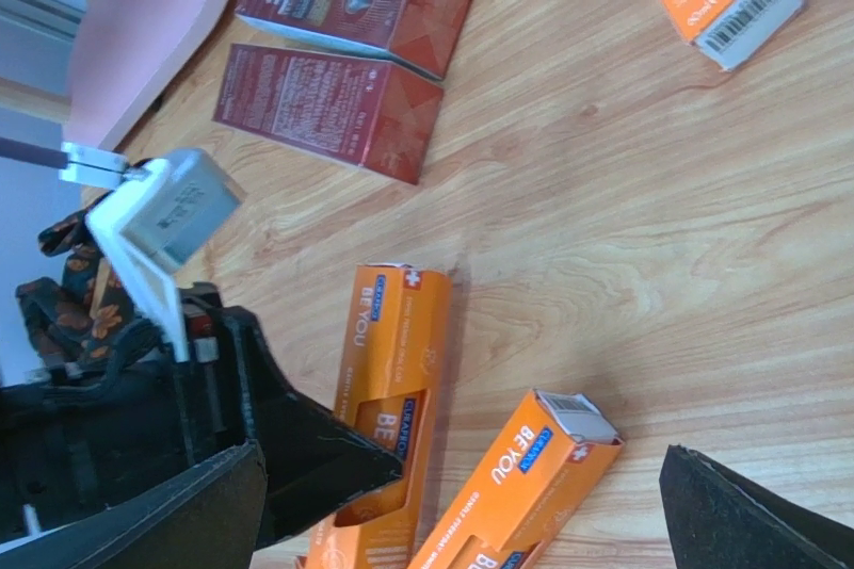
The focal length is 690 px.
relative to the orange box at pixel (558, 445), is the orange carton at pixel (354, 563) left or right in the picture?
left
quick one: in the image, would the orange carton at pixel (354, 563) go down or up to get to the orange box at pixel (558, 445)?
up
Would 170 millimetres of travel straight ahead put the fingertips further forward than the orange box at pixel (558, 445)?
yes
